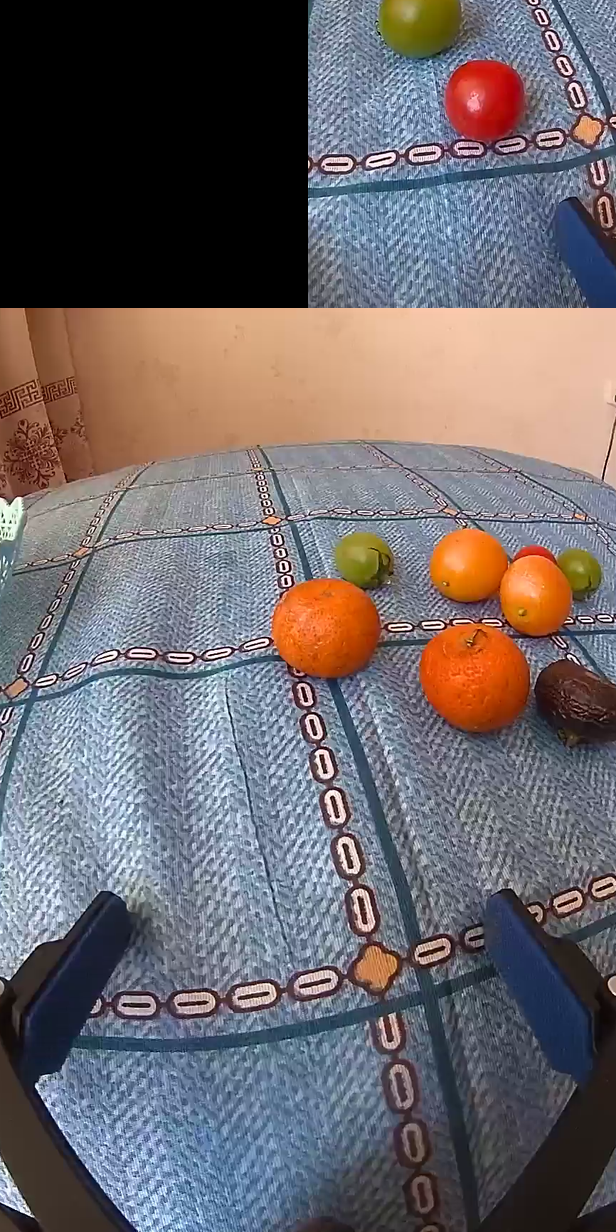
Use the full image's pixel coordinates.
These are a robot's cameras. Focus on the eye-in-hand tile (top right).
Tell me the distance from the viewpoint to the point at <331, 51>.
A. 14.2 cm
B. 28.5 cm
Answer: A.
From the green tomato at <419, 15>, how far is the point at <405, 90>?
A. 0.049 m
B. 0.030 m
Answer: B.
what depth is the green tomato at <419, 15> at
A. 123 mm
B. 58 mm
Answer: A.
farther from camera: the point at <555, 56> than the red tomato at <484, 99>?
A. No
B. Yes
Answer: B.
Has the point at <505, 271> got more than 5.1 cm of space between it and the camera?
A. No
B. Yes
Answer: B.
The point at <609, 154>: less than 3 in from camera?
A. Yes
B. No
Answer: B.
